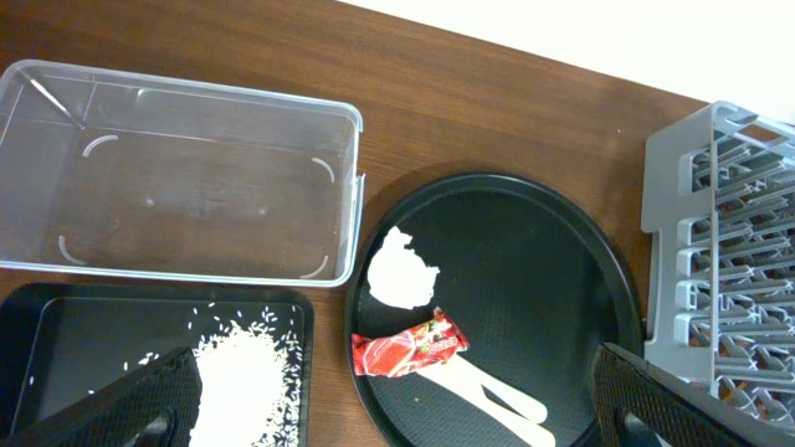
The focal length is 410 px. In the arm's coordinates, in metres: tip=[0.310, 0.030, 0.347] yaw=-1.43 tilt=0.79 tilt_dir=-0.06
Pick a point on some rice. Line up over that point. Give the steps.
Rice: pixel (242, 378)
Spot straight below the gripper: (333, 356)
Gap right in the image ≈ -0.090 m
Gap up in the image ≈ -0.022 m
Image right, in the arm's axes = (cos(yaw), sin(yaw)) = (cos(-1.43), sin(-1.43)) = (0.140, -0.990)
Image up, in the arm's axes = (-sin(yaw), cos(yaw)) = (0.990, 0.140)
Move = gap right × image right + gap up × image up = -0.090 × (0.140, -0.990) + (-0.022) × (0.990, 0.140) = (-0.034, 0.086) m
Target = tip + move = (0.310, 0.030) + (-0.034, 0.086) = (0.276, 0.116) m
Length of the move = √((-0.034)² + 0.086²) = 0.092 m
Lined up to begin with (within 0.02 m)? 0.092 ≥ 0.02, so no
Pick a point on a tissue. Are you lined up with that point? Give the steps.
Tissue: pixel (400, 266)
Spot straight below the gripper: (333, 356)
Gap right in the image ≈ 0.072 m
Gap up in the image ≈ 0.101 m
Image right, in the arm's axes = (cos(yaw), sin(yaw)) = (cos(-1.43), sin(-1.43)) = (0.140, -0.990)
Image up, in the arm's axes = (-sin(yaw), cos(yaw)) = (0.990, 0.140)
Move = gap right × image right + gap up × image up = 0.072 × (0.140, -0.990) + 0.101 × (0.990, 0.140) = (0.110, -0.057) m
Target = tip + move = (0.310, 0.030) + (0.110, -0.057) = (0.420, -0.027) m
Length of the move = √(0.110² + (-0.057)²) = 0.124 m
Lined up (within 0.02 m)? 0.124 ≥ 0.02, so no
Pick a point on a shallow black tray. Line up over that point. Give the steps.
Shallow black tray: pixel (75, 335)
Spot straight below the gripper: (333, 356)
Gap right in the image ≈ -0.249 m
Gap up in the image ≈ 0.016 m
Image right, in the arm's axes = (cos(yaw), sin(yaw)) = (cos(-1.43), sin(-1.43)) = (0.140, -0.990)
Image up, in the arm's axes = (-sin(yaw), cos(yaw)) = (0.990, 0.140)
Move = gap right × image right + gap up × image up = -0.249 × (0.140, -0.990) + 0.016 × (0.990, 0.140) = (-0.019, 0.249) m
Target = tip + move = (0.310, 0.030) + (-0.019, 0.249) = (0.291, 0.279) m
Length of the move = √((-0.019)² + 0.249²) = 0.250 m
Lined up to begin with (within 0.02 m)? 0.250 ≥ 0.02, so no
